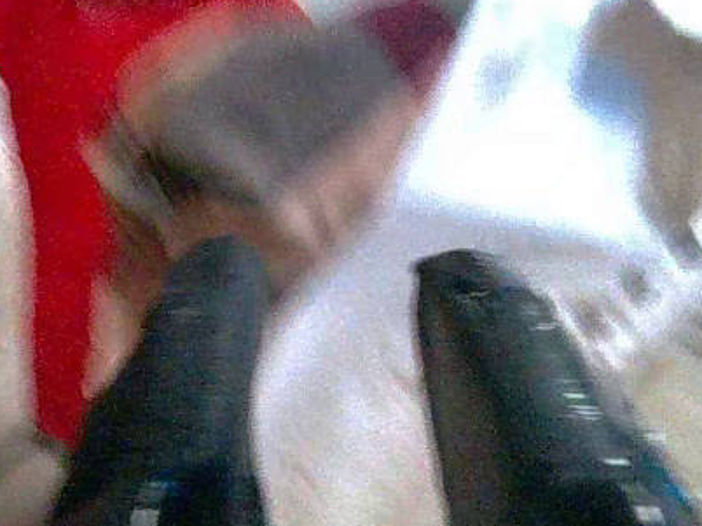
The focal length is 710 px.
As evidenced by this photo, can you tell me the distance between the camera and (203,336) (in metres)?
0.07

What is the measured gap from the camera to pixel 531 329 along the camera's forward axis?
7.5 cm

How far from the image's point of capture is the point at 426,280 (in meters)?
0.09

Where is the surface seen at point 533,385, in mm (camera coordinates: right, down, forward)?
(17, 11, 68)

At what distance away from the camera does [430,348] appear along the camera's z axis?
0.301 feet

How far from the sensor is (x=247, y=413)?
7.2 centimetres

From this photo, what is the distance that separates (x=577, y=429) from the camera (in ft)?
0.21

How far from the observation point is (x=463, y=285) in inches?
3.33

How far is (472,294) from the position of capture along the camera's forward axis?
8.3 cm

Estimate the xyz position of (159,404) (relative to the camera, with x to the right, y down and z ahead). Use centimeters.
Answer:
(-1.7, 1.3, 6.5)

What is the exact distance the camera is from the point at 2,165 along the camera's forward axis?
1.504ft

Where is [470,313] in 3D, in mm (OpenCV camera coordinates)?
(13, 5, 80)
